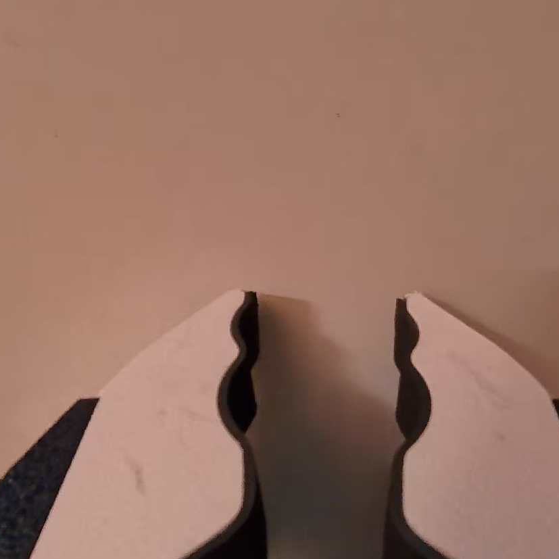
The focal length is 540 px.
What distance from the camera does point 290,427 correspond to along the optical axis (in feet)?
0.473

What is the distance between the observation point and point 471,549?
6.3 centimetres

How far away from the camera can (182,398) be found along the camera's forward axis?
9.2 cm

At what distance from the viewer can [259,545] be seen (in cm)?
7.4

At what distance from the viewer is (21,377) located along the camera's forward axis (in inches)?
6.32

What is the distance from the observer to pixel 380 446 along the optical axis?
139mm

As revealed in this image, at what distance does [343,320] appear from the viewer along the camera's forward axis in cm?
14.8

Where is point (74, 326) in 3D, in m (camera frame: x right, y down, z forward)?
(-0.058, 0.015, 0.161)

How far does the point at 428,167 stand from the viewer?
0.152 metres

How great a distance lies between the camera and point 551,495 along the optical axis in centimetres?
6.9
